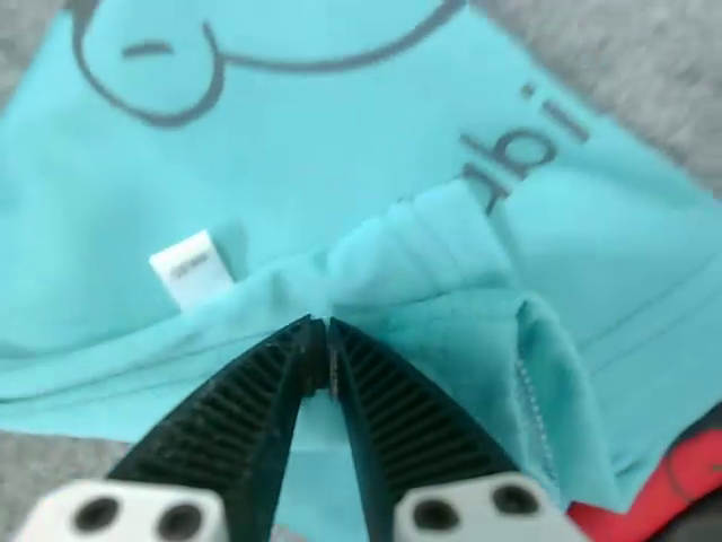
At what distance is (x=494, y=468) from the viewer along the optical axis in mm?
86

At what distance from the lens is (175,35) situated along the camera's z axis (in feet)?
0.366

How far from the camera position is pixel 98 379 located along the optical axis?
13.9 centimetres

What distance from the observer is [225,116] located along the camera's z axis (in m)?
0.118

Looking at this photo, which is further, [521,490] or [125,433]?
[125,433]

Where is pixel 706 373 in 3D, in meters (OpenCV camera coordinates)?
(0.088, 0.027, 0.129)

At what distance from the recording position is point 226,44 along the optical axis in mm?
112

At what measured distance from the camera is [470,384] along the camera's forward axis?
13.2 centimetres

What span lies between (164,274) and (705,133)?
136 mm

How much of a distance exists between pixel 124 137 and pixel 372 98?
0.058m

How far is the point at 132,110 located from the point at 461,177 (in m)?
0.078

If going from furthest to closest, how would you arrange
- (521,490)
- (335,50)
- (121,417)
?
(121,417)
(335,50)
(521,490)

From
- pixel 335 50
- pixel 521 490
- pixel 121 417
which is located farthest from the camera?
pixel 121 417

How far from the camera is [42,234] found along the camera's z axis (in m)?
0.127

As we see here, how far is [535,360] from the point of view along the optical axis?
0.132 meters

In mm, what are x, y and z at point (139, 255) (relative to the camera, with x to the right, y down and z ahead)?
(-55, -2, 131)

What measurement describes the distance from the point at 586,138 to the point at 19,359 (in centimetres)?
15.6

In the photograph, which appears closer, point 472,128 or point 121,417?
point 472,128

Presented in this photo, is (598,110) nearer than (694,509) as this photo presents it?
Yes

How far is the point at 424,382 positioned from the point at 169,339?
70mm

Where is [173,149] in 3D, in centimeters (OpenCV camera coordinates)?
(-4.3, -2.7, 12.1)

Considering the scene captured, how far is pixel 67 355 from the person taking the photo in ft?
0.452

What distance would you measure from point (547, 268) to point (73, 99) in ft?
0.387
